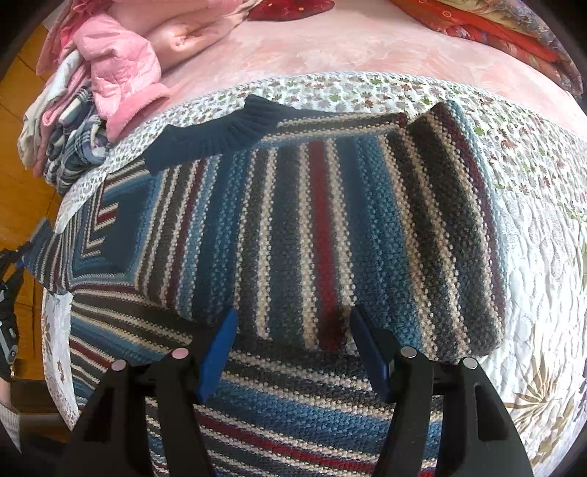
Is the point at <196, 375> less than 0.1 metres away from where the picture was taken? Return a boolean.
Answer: true
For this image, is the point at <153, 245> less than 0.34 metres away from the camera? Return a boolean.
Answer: true
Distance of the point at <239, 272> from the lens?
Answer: 0.146 metres
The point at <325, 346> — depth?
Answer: 0.120 metres
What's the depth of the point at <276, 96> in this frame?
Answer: 0.217 metres
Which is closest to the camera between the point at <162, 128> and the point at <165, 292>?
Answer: the point at <165, 292>
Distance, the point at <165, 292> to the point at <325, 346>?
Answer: 0.127 metres
